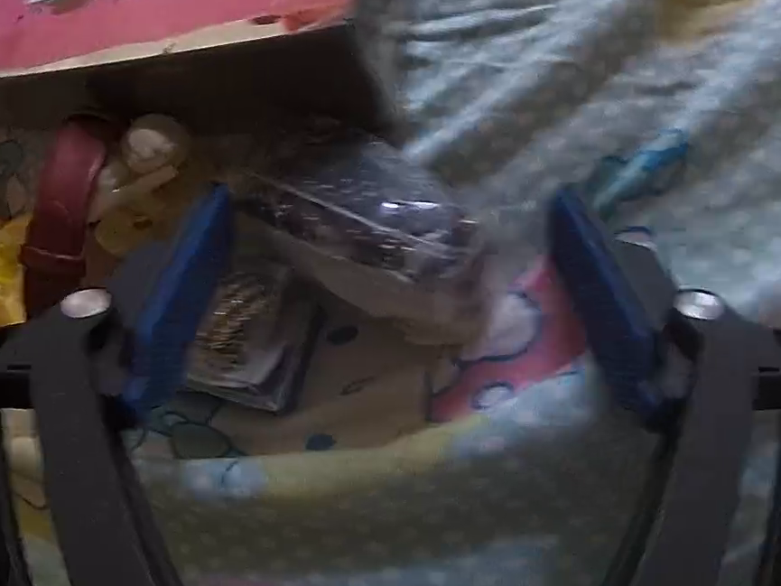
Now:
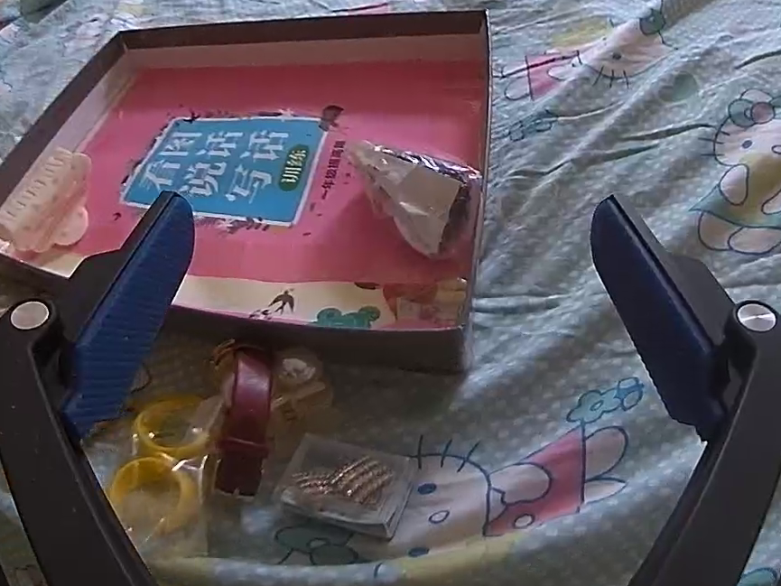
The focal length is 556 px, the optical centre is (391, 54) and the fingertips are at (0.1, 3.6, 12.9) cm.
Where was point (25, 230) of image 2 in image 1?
out of view
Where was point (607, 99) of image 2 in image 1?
out of view
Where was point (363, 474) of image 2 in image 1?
[227, 304]
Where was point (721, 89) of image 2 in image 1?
out of view
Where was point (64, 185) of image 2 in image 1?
out of view
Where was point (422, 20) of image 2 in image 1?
out of view
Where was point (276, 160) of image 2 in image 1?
out of view
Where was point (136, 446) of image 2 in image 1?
out of view
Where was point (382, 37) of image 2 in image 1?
out of view
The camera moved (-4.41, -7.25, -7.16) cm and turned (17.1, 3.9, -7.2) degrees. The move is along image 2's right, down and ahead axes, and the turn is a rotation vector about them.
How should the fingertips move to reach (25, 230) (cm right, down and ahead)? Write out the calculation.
Same point in image 1: out of view, so can't triangulate
Estimated depth ≈ 25.5 cm
Right of the camera ≈ -20.9 cm
Down from the camera ≈ 10.0 cm
Offset = (right, down, depth) - fingertips = (-20.9, 10.0, 25.5) - (0.1, 3.6, 12.9) = (-21.0, 6.4, 12.6) cm
Between the fingers? no
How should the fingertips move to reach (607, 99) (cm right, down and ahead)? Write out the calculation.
Same point in image 1: out of view, so can't triangulate
Estimated depth ≈ 31.5 cm
Right of the camera ≈ 12.9 cm
Down from the camera ≈ 2.7 cm
Offset = (right, down, depth) - fingertips = (12.9, 2.7, 31.5) - (0.1, 3.6, 12.9) = (12.8, -0.9, 18.6) cm
Between the fingers? no
